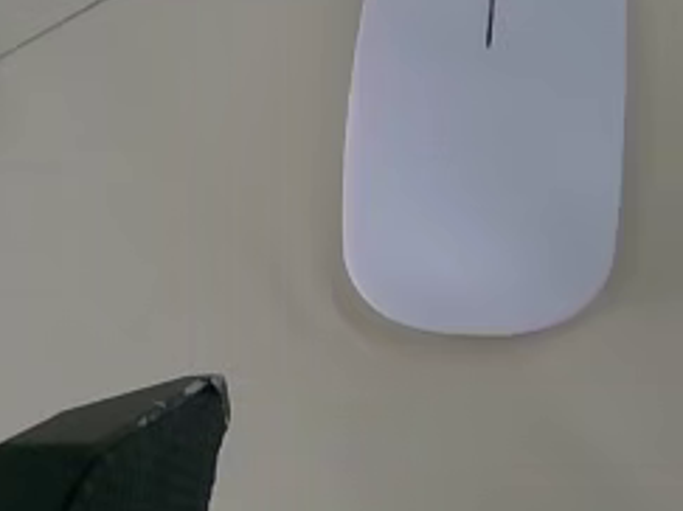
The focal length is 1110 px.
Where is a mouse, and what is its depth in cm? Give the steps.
Pixel: (487, 110)
Opposite edges: (349, 115), (625, 115)
Apparent size = 625 - 349 = 276 px
Real size ≈ 6.4 cm
Depth = focal length * real size / apparent size = 1110 * 6.4 / 276 = 25.7 cm
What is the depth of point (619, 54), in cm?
24.9
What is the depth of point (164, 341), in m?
0.25
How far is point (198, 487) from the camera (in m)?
0.10
